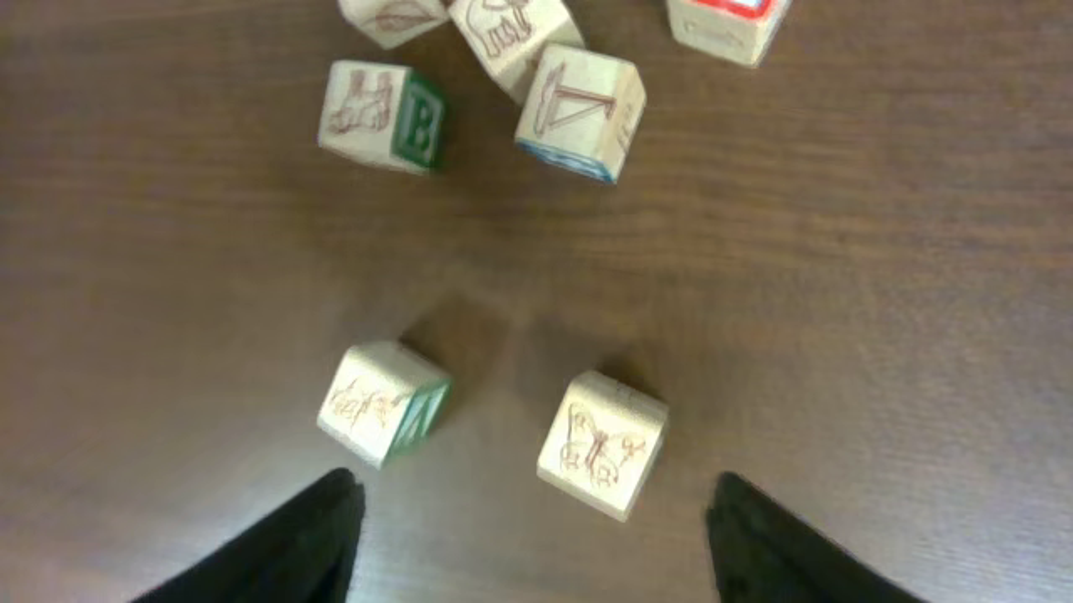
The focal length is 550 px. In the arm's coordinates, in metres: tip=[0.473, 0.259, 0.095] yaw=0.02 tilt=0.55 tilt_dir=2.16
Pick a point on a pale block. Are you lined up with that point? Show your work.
Pale block: at (606, 438)
Going straight down, the gripper lands at: (608, 420)
Error right in the image: about -0.001 m
Error up in the image: about -0.005 m
Image right, in the arm's axes = (cos(yaw), sin(yaw)) = (cos(0.02), sin(0.02)) = (1.000, 0.020)
Image up, in the arm's axes = (-sin(yaw), cos(yaw)) = (-0.020, 1.000)
Move = error right * image right + error up * image up = -0.001 * (1.000, 0.020) + (-0.005) * (-0.020, 1.000) = (-0.001, -0.005) m
Goal = tip + move = (0.473, 0.259) + (-0.001, -0.005) = (0.472, 0.254) m
Length of the move = sqrt((-0.001)^2 + (-0.005)^2) = 0.005 m
Lined up (within 0.02 m)? 0.005 < 0.02, so yes
